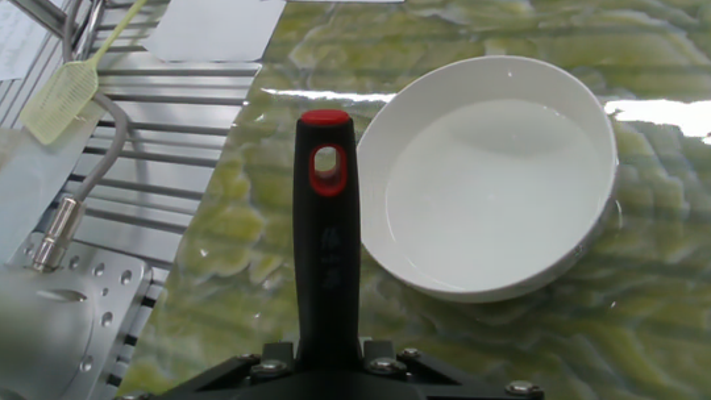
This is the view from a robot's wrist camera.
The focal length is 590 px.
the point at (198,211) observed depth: 24.7 in
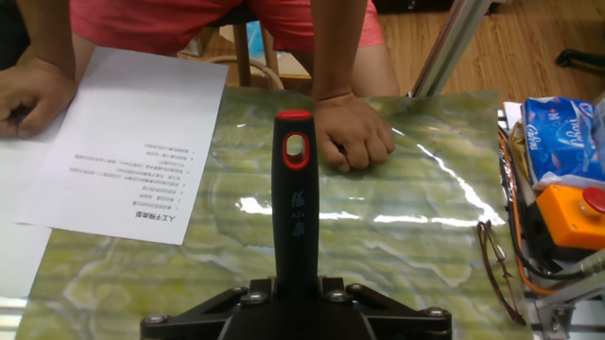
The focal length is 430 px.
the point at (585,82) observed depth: 75.8 in
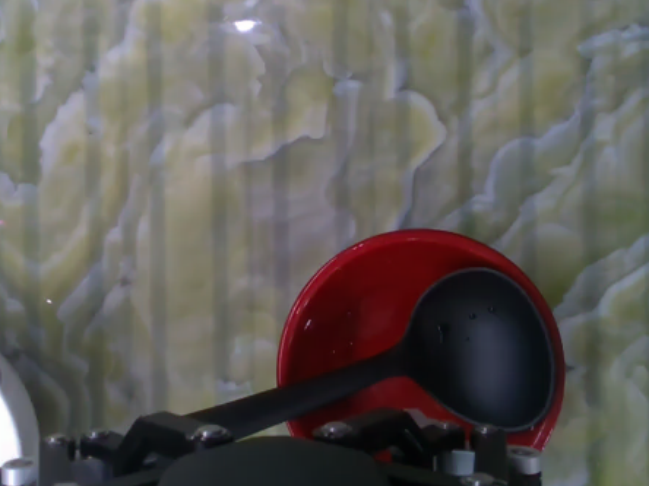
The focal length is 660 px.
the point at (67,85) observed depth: 16.2 in
